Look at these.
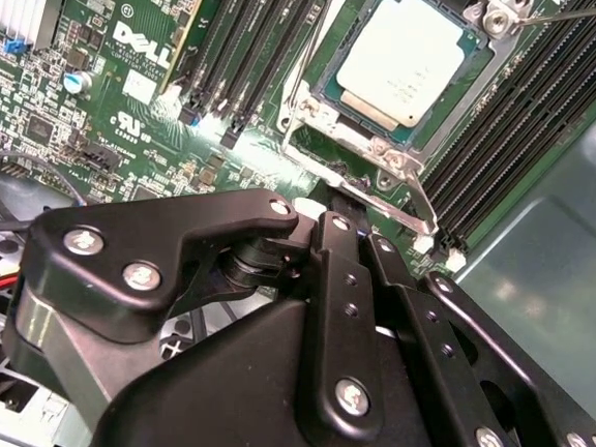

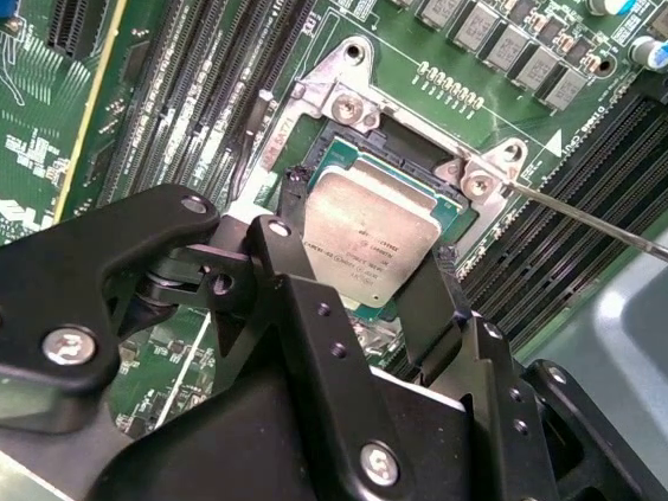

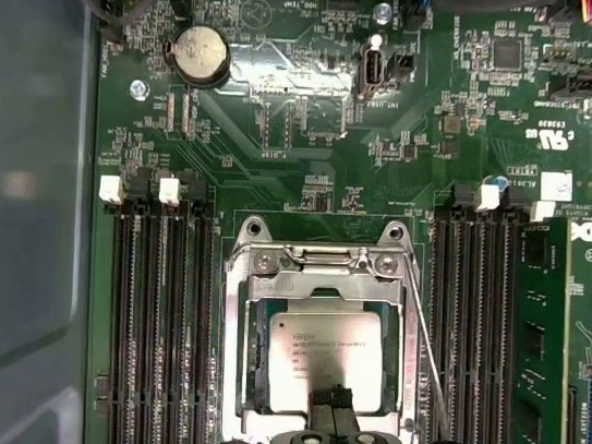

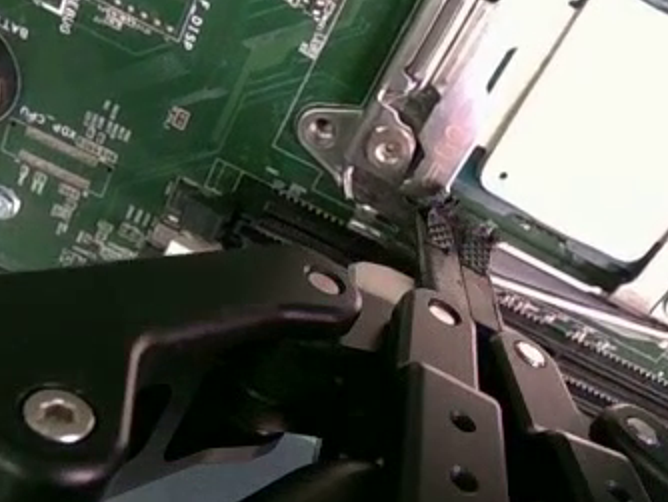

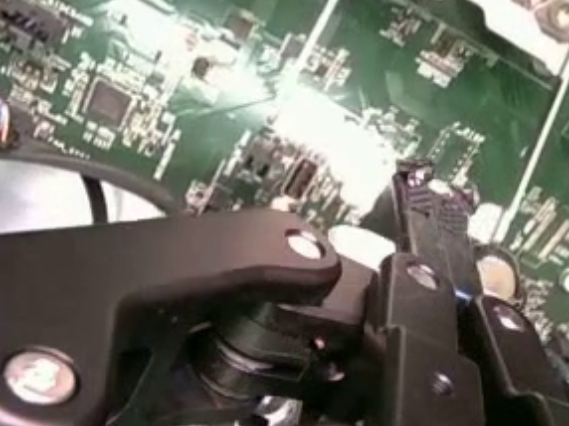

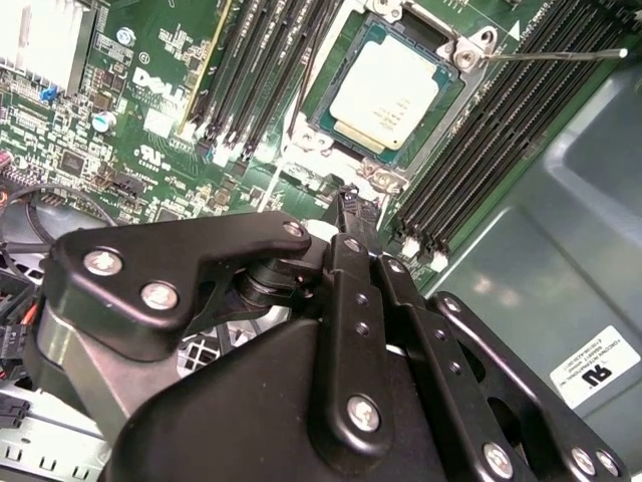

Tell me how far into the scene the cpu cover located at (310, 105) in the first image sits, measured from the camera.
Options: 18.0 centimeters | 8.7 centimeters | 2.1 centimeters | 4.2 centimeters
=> 18.0 centimeters
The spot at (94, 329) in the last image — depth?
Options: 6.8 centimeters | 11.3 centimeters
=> 6.8 centimeters
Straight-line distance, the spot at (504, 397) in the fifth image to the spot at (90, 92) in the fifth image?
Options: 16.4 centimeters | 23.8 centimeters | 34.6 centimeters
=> 16.4 centimeters
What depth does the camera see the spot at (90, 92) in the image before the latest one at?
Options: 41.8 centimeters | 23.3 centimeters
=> 23.3 centimeters
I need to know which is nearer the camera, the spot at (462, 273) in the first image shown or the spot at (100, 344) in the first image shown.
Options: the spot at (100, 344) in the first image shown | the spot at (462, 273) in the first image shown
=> the spot at (100, 344) in the first image shown
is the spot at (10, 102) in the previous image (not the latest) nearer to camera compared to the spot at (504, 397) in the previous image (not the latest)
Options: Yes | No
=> No
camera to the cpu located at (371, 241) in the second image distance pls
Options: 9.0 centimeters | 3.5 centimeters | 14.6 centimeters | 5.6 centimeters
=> 14.6 centimeters
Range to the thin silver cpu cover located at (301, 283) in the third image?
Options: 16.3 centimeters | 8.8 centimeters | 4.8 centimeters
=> 16.3 centimeters
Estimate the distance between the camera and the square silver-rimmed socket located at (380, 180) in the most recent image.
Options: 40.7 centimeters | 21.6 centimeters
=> 21.6 centimeters
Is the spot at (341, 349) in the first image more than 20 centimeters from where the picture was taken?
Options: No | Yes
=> No
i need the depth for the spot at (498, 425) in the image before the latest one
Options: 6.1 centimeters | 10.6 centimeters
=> 10.6 centimeters
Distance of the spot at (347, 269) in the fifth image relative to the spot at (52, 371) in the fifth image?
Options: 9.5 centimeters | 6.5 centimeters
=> 6.5 centimeters
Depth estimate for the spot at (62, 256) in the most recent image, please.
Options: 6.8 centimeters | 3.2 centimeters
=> 6.8 centimeters
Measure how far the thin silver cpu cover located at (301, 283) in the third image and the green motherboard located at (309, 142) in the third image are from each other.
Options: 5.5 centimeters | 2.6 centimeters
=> 5.5 centimeters
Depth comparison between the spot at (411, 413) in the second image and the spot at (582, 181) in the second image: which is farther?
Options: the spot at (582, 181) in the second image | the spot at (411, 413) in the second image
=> the spot at (582, 181) in the second image
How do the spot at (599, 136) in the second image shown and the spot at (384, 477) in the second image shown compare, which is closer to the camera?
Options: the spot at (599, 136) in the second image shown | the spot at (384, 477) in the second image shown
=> the spot at (384, 477) in the second image shown
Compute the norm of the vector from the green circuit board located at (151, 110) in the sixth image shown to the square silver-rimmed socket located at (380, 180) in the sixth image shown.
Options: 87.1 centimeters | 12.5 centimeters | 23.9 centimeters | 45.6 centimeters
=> 12.5 centimeters
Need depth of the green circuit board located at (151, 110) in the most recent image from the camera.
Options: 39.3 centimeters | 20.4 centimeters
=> 20.4 centimeters
